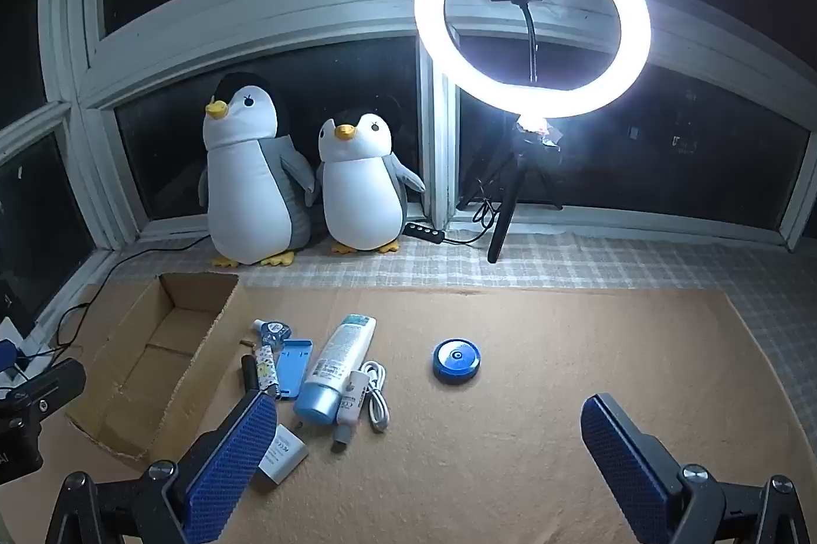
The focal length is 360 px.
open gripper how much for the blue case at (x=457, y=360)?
Roughly 5.0 cm

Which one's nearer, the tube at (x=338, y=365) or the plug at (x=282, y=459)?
The plug

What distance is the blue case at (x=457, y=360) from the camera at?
Roughly 37.3 cm

